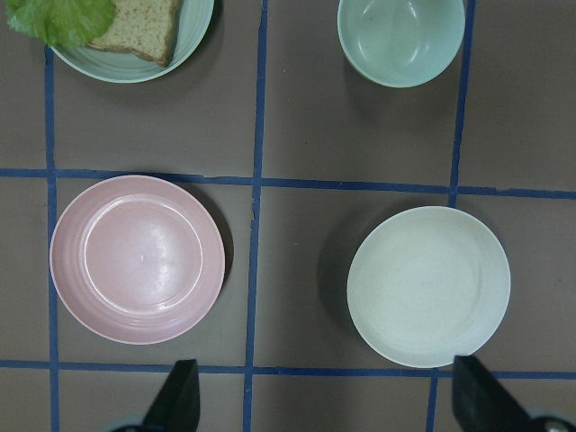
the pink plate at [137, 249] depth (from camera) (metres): 0.51
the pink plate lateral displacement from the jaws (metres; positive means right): -0.20
